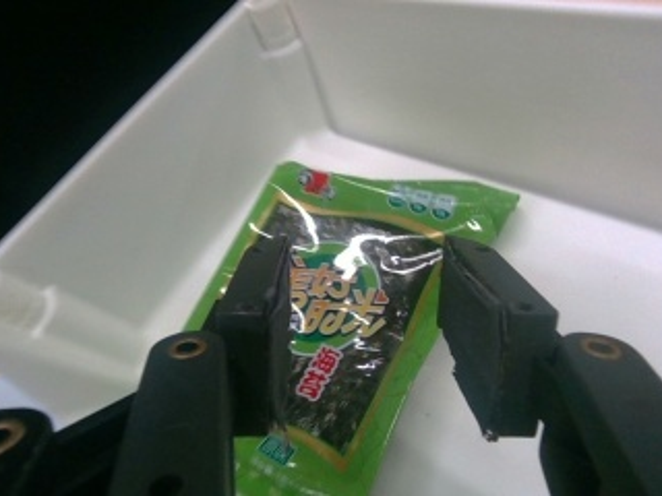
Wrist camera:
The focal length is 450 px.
[request] Estimate, in the real 3D scene, the distance from the packet at pixel (352,311) to the point at (650,73). Use mm. Leave out the unit.
[reply] 123
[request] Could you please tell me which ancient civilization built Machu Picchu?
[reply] The Inca
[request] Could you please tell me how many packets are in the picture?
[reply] Just one
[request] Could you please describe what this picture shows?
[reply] A shiny green packet with a dark centre and Chinese lettering lies in a white plastic container, with the black jaws of a gripper in front of it.
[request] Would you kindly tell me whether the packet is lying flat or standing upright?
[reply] The packet is lying flat.
[request] which is deeper the packet at pixel (352,311) or the point at (375,125)
[reply] point at (375,125)
